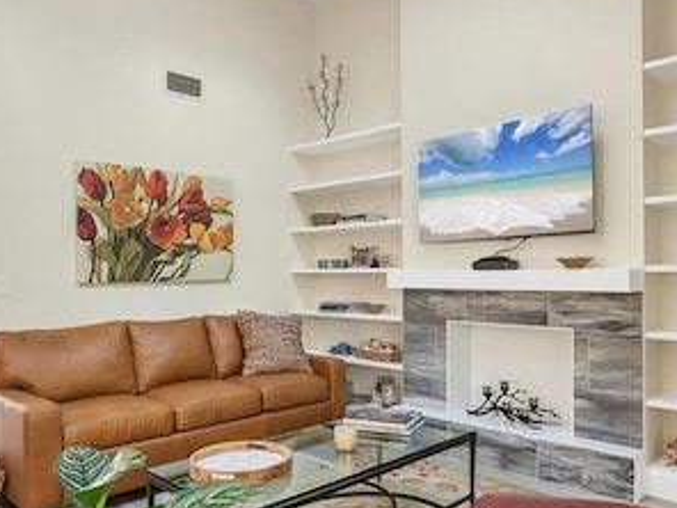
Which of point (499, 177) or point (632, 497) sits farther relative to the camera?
point (499, 177)

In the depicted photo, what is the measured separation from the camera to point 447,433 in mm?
3023

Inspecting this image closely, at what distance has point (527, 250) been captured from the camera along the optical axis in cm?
399

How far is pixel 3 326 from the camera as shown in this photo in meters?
3.75

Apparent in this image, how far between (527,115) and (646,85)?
719 millimetres

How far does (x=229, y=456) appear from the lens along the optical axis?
101 inches

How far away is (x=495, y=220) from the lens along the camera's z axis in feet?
13.2

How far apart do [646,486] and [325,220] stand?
3199mm

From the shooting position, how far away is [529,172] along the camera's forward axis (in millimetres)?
3862

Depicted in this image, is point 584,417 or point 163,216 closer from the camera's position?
point 584,417

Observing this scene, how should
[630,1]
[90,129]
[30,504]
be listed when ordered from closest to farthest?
[30,504] < [630,1] < [90,129]

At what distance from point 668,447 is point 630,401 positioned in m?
0.41

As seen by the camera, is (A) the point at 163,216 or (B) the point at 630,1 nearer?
(B) the point at 630,1

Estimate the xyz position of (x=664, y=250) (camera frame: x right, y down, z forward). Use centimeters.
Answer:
(193, -1, 363)

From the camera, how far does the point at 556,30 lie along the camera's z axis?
12.7ft

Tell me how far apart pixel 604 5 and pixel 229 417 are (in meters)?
3.30

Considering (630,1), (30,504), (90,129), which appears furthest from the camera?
(90,129)

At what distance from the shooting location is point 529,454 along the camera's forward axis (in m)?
3.65

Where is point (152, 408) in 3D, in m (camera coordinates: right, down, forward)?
(-1.04, 0.88, 3.47)

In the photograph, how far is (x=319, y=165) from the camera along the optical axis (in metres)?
5.71

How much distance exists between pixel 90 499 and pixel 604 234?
340 cm

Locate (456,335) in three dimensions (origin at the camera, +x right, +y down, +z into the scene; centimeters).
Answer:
(82, 57, 427)

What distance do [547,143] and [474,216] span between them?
65cm
